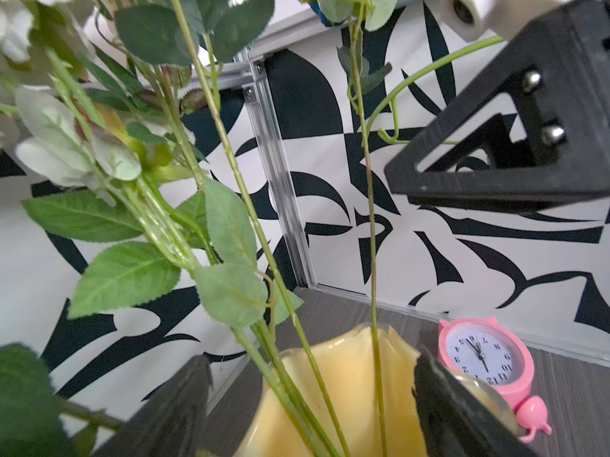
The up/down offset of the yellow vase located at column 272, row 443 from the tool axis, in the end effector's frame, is 8.7 centimetres down.
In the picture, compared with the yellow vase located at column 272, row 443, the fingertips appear higher.
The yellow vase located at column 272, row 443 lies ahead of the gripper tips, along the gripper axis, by 1.9 centimetres.
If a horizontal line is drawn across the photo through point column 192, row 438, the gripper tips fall above it.
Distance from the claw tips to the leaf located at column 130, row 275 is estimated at 9.4 centimetres.
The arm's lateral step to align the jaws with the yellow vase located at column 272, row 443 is 2.0 centimetres left.
